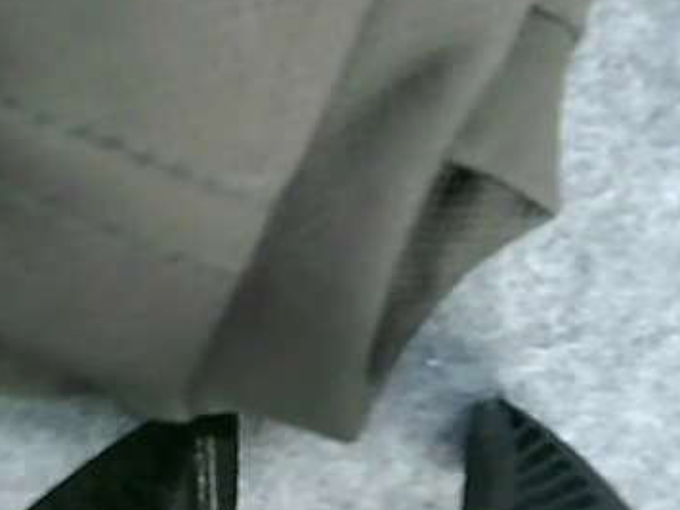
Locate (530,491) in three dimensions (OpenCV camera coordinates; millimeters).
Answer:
(22, 27, 101)

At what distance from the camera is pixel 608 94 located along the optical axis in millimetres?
112

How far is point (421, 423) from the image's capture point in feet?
0.40

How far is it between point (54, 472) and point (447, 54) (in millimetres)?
78

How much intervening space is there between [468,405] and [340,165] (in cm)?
4.3

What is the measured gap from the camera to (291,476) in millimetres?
123

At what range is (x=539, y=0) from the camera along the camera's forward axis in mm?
104

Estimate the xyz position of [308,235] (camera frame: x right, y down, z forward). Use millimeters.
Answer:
(-4, -2, 100)

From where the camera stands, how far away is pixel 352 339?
10.3 centimetres

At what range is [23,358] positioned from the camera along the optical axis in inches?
4.36

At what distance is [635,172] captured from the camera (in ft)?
0.38

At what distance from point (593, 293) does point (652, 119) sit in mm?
24

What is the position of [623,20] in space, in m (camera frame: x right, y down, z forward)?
(0.035, -0.029, 0.109)

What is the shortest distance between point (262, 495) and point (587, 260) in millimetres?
56

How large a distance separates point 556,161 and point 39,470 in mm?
81

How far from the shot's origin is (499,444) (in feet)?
0.35

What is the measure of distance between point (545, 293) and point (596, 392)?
0.02 meters

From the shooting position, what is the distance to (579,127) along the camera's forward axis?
0.11 metres
